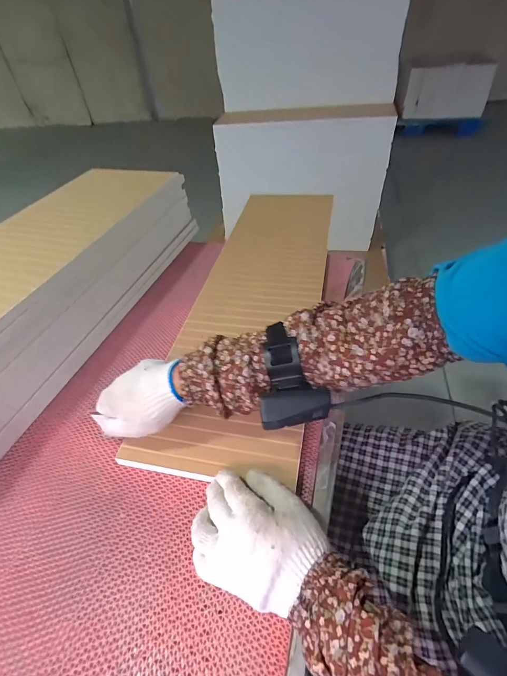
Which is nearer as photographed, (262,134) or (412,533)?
(412,533)

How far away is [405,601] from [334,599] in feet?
0.48

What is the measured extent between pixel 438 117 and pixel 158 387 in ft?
6.98

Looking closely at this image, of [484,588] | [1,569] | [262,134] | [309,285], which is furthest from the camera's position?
[262,134]

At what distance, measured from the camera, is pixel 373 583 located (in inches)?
15.73

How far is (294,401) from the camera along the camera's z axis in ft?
1.10

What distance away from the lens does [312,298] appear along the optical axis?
596 mm

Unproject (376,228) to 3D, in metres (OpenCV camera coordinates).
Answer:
(0.535, -0.474, 1.509)

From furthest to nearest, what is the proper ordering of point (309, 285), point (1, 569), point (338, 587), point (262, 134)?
1. point (262, 134)
2. point (309, 285)
3. point (1, 569)
4. point (338, 587)

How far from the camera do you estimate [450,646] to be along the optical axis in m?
0.33

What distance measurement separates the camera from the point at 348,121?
106.0 centimetres

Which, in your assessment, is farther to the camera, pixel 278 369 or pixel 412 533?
pixel 412 533

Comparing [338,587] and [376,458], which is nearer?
[338,587]

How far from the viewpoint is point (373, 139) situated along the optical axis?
1184 millimetres

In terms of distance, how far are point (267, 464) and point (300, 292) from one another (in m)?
0.32

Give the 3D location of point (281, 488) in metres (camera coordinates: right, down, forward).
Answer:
(0.029, 0.156, 0.349)

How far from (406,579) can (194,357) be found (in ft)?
1.07

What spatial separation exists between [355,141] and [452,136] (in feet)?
3.73

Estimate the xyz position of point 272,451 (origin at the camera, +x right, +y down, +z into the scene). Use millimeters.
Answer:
(23, 135, 402)

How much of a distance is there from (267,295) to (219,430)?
27.2 cm

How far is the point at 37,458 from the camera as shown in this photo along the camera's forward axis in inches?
17.91

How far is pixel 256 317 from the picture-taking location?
57.7 centimetres

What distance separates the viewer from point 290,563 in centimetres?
28.8
